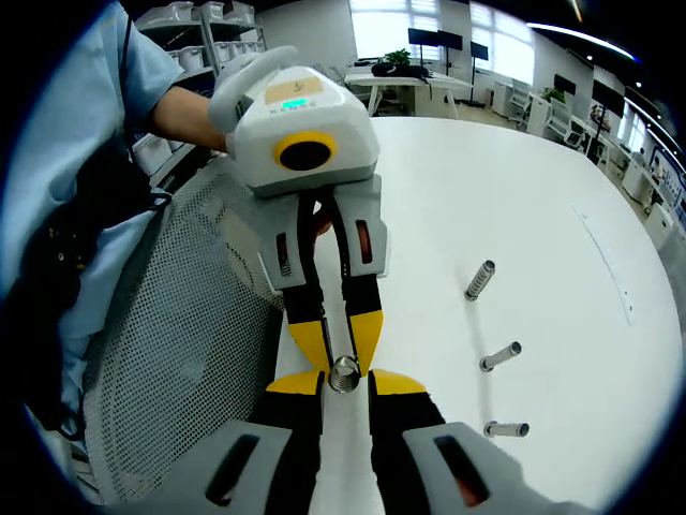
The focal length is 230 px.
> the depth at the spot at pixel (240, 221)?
I'd estimate 10.8 inches.
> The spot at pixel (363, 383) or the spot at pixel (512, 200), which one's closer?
The spot at pixel (363, 383) is the nearer one.
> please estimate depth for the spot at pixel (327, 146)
It's roughly 3.5 inches from the lens.
